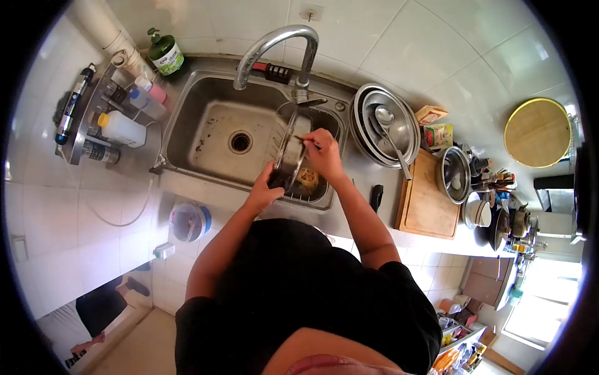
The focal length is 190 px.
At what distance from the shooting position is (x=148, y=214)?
1.032 metres

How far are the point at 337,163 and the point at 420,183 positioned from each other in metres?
0.471

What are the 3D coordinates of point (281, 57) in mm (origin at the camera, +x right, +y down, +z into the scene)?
(-53, -474, 547)

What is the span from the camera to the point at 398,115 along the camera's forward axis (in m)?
0.592

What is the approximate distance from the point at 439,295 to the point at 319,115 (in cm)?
254.5

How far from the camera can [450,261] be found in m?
1.700

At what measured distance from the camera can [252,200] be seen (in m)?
0.431

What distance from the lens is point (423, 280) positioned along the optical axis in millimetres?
1652

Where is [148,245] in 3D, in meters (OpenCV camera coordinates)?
(-1.091, 0.388, 1.052)

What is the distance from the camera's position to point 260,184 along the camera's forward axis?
442mm

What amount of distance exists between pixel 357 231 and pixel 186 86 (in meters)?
0.787

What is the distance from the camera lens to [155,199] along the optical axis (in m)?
1.106

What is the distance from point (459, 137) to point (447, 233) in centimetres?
47.7

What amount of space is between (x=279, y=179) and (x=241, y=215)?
0.121 metres

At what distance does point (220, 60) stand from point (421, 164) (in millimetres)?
935

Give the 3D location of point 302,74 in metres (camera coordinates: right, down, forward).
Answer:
(0.018, -0.341, 0.477)

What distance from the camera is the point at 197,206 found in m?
1.107

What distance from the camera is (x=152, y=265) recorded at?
132.3 centimetres
